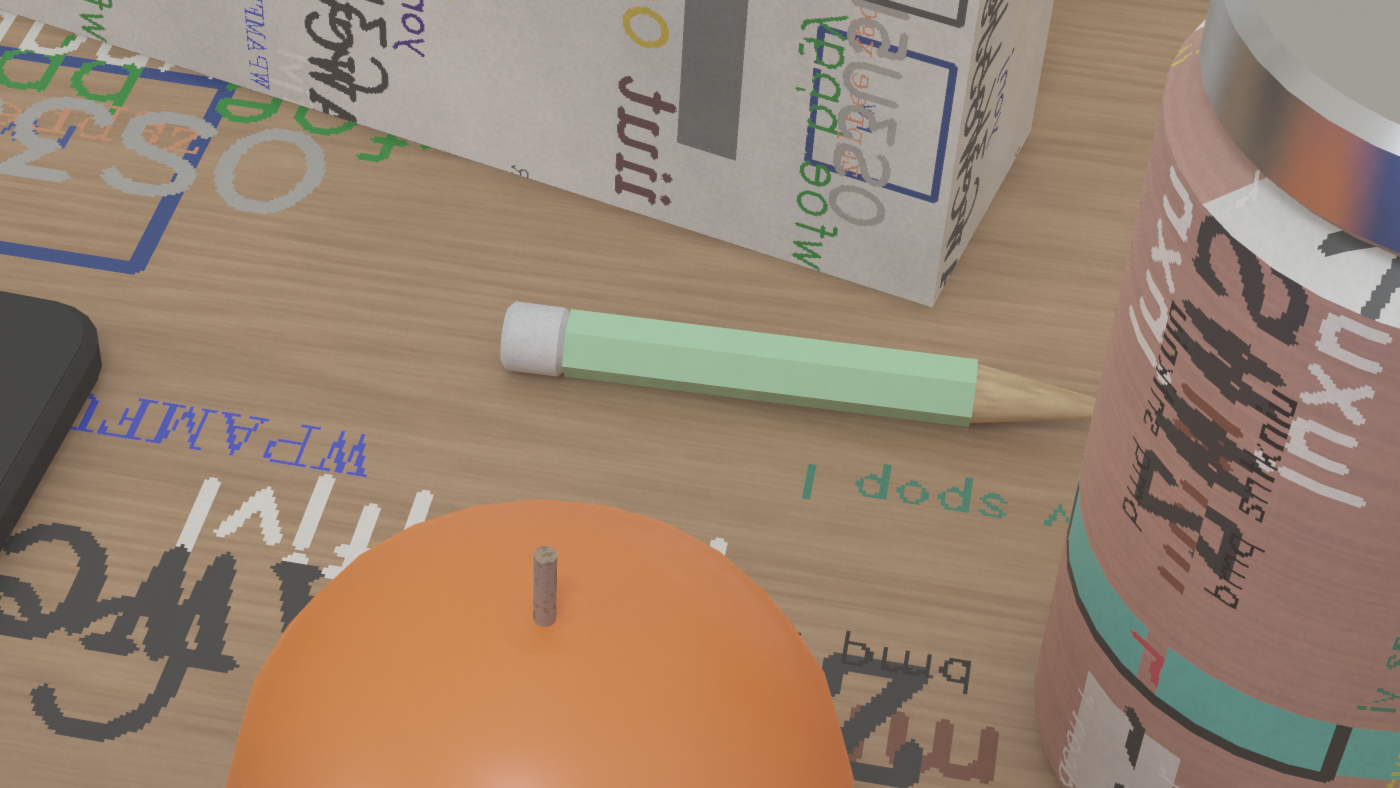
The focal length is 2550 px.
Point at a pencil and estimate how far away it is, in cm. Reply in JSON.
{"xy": [776, 368], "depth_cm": 39.1}
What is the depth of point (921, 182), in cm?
39.9
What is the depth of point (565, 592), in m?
0.278
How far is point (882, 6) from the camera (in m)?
0.381
